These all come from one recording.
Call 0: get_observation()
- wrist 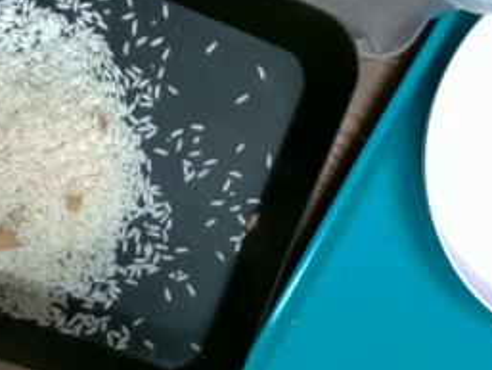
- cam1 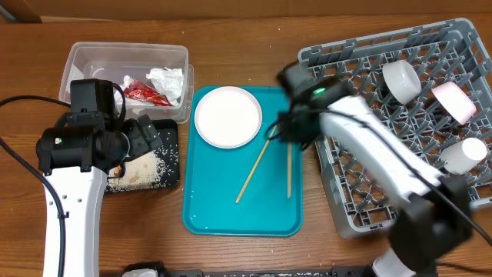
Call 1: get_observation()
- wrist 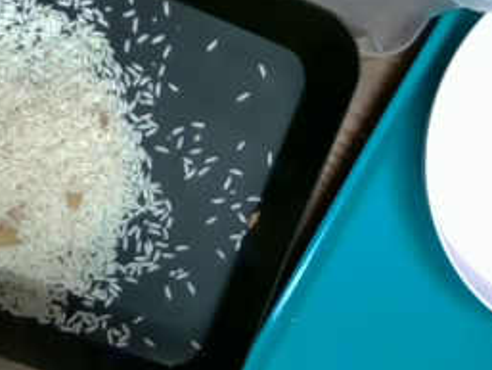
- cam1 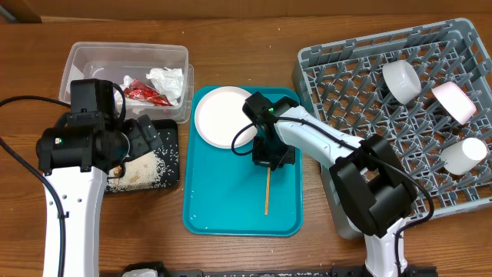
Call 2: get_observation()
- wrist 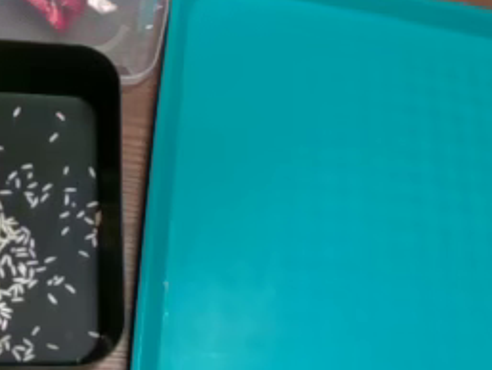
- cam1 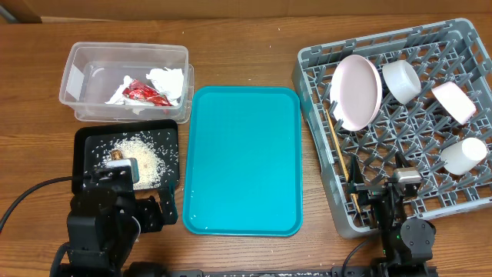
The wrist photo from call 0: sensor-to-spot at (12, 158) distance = 27.7 cm
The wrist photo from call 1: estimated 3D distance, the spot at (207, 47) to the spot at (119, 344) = 14.9 cm
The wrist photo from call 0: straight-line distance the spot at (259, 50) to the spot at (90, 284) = 13.8 cm
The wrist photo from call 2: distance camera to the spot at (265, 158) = 41.0 cm
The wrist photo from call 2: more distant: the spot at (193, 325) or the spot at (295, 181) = the spot at (295, 181)
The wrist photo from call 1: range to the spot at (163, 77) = 29.6 cm
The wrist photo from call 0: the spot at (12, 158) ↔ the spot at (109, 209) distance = 5.1 cm
